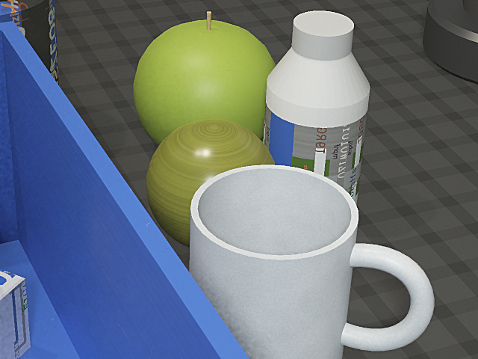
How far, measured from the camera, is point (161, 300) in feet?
1.232

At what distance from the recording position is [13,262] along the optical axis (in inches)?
22.10

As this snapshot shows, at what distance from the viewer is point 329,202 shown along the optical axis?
500mm

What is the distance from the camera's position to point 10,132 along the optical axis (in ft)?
1.776

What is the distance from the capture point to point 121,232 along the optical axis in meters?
0.403

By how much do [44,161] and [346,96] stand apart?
0.516 ft

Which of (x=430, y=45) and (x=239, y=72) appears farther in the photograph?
(x=430, y=45)

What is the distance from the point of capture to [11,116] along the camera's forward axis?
0.532m

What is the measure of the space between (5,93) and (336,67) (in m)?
0.160

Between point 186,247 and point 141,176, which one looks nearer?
point 186,247

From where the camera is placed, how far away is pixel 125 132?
678mm

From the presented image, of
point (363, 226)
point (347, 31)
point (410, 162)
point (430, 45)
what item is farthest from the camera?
point (430, 45)

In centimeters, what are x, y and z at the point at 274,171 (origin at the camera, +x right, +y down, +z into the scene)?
(1.6, -0.4, 50.6)

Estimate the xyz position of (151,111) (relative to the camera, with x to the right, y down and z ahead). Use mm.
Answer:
(-47, -37, 618)

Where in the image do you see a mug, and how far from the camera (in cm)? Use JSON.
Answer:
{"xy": [296, 286], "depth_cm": 45.7}

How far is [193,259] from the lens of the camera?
0.479m

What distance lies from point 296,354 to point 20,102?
166mm

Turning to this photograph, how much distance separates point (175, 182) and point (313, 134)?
0.244 feet
